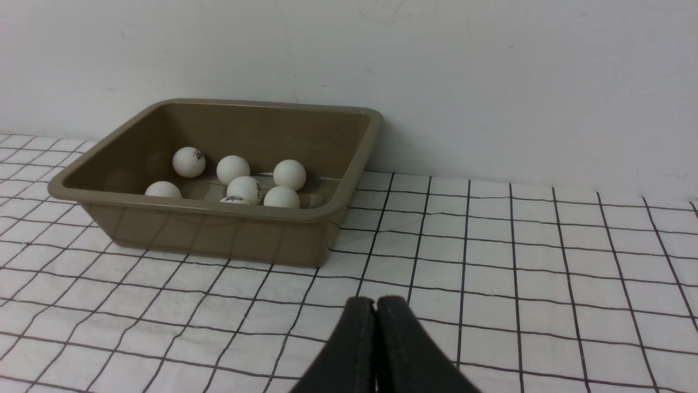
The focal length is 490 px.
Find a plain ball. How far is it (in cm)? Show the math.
Location: (289, 171)
Endpoints: (274, 169), (305, 178)
Size in pixels = sqrt((305 - 274)^2 + (178 - 169)^2) = 32 px
True size: about 3.8 cm
Distance = focal length * true size / size in pixels = 490 * 3.8 / 32 = 58.2 cm
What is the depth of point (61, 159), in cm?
73.4
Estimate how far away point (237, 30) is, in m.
0.58
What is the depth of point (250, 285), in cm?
48.5
